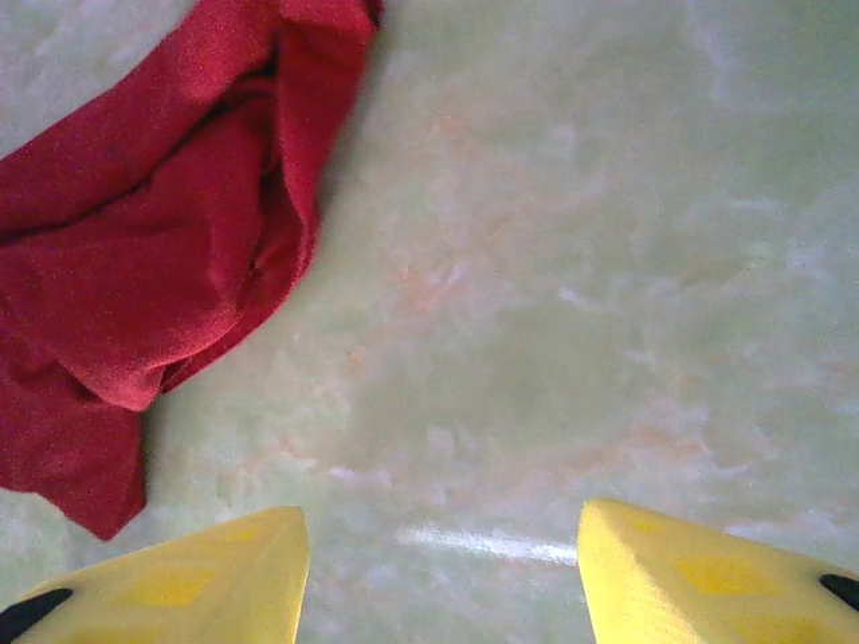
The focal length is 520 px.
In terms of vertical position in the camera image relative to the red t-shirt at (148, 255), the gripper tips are further down.
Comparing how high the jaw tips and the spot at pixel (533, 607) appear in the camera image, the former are higher.
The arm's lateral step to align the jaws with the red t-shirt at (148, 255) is 137 millimeters to the left.
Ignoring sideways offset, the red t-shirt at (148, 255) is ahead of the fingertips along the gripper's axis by 168 millimeters.
